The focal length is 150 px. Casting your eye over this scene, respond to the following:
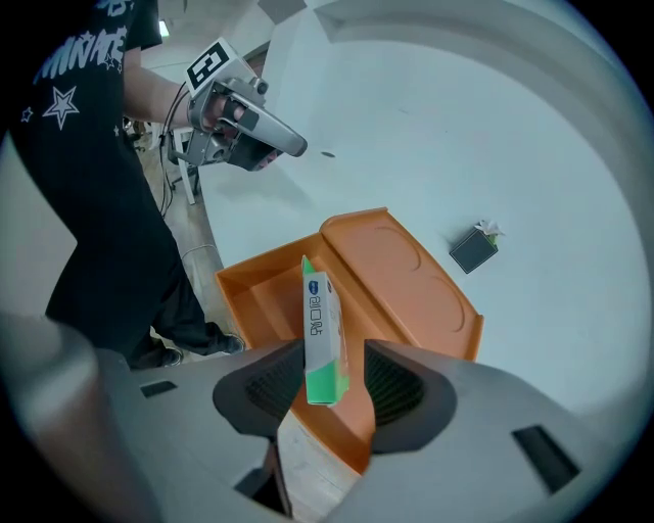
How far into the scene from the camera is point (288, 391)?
8.0 centimetres

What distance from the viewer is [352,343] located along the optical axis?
0.627 ft

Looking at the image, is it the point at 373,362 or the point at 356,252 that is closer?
the point at 373,362

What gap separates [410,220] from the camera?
19.45 inches

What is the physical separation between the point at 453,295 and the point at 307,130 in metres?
1.095

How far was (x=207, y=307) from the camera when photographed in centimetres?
85.4

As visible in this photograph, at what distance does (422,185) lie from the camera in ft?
1.571

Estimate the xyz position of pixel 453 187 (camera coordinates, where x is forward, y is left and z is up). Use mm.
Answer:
(402, -415, 249)

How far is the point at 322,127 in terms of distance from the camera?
691 mm

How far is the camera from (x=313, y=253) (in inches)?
9.18

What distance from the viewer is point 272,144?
135 millimetres

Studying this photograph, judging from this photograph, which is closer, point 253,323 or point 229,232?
point 253,323

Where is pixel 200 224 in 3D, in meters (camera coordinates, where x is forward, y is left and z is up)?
(1.152, 1.166, 0.345)

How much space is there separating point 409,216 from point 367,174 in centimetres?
28.2

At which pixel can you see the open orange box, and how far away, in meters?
[245,282], 0.183 meters

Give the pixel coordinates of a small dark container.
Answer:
(474, 247)

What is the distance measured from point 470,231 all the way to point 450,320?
0.424 meters

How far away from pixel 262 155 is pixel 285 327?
221 mm

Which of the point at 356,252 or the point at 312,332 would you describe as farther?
the point at 356,252
